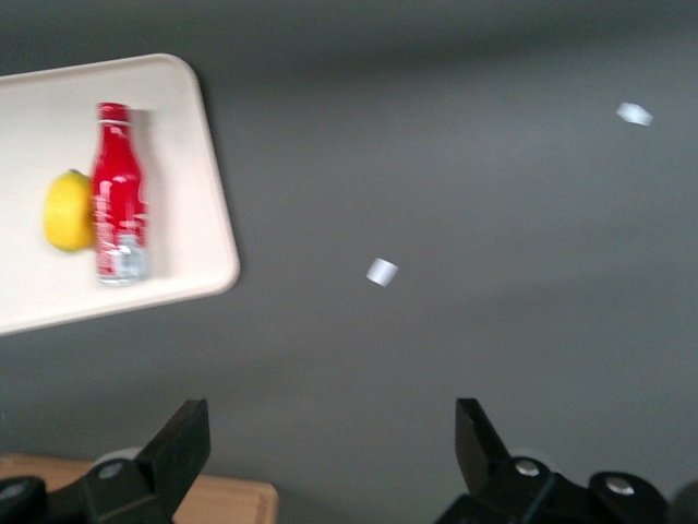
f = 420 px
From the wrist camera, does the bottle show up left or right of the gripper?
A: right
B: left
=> B
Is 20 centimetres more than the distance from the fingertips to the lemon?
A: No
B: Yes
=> A
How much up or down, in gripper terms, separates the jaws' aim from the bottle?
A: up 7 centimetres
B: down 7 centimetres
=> A
